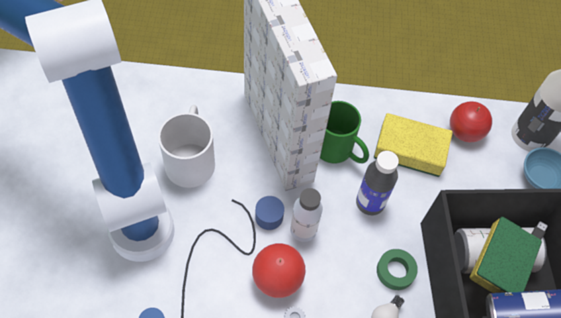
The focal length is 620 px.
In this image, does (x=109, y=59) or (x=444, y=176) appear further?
(x=444, y=176)

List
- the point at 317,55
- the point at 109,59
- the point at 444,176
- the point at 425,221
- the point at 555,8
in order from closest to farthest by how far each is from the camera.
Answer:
the point at 109,59 < the point at 317,55 < the point at 425,221 < the point at 444,176 < the point at 555,8

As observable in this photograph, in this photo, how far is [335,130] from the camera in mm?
1064

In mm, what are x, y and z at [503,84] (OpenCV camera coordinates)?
(780, -261, 2162)

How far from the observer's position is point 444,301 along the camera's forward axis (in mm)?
872

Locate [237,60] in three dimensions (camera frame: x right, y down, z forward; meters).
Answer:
(-0.149, -0.343, 2.153)

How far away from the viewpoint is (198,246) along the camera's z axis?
3.120ft

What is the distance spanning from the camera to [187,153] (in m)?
1.026

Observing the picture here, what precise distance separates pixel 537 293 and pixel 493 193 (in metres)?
0.160

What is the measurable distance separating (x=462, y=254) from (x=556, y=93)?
0.287 metres

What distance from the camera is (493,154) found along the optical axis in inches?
41.81

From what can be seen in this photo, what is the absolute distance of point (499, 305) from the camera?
0.784m

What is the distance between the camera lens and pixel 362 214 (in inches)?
39.08

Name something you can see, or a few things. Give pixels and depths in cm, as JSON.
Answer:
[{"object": "bowl", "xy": [543, 168], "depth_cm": 104.8}, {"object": "bottle", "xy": [378, 184], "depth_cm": 90.6}]

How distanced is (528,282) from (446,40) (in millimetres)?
1461

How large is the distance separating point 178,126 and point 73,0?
4.901 ft

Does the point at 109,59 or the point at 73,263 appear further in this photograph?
the point at 73,263

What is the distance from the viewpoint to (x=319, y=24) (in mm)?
2255
